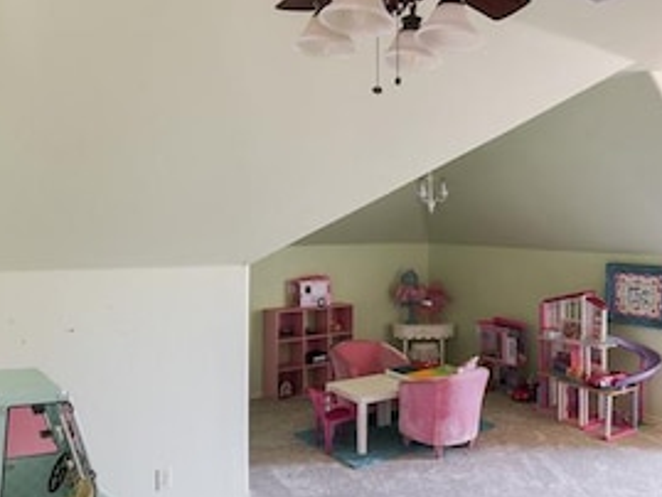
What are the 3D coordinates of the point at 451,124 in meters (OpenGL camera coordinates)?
(0.63, 0.63, -3.14)

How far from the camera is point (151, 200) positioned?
309cm

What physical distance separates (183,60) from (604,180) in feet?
11.0

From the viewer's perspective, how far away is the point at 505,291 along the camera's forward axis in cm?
641

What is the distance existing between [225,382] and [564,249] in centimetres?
346

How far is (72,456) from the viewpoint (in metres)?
1.56

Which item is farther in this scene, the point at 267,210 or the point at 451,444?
the point at 451,444

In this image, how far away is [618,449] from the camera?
14.9ft

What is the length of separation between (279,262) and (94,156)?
12.8ft

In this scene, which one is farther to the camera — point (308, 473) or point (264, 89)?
point (308, 473)

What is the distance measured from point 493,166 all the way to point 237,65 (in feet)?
10.9

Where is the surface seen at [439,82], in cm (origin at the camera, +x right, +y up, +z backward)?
(51, 75, -283)

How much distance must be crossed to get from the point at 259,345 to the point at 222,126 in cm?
406

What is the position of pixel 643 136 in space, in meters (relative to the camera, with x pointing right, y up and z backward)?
(2.08, 0.75, -3.91)

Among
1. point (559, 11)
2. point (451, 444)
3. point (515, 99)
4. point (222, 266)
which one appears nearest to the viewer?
point (559, 11)

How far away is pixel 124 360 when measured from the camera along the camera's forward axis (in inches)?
141

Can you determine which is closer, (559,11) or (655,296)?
(559,11)

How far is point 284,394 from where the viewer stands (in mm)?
6496

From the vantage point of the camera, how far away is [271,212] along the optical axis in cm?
340

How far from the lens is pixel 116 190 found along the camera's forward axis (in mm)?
2970

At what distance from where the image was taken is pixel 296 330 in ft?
21.8

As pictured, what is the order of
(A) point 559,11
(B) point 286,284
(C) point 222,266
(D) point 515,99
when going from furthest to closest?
(B) point 286,284, (C) point 222,266, (D) point 515,99, (A) point 559,11

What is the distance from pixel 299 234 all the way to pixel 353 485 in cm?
173
